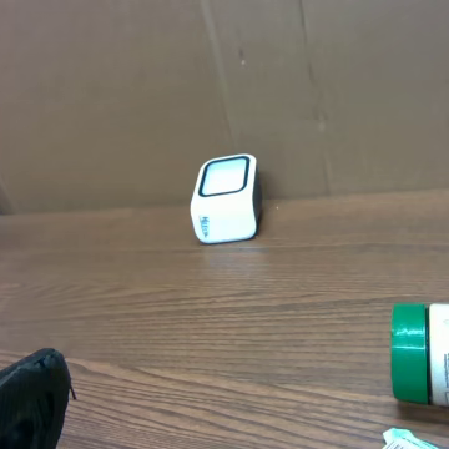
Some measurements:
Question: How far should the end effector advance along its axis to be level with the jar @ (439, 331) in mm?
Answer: 135 mm

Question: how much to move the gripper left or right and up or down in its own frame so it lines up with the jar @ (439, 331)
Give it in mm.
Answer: right 110 mm / down 99 mm

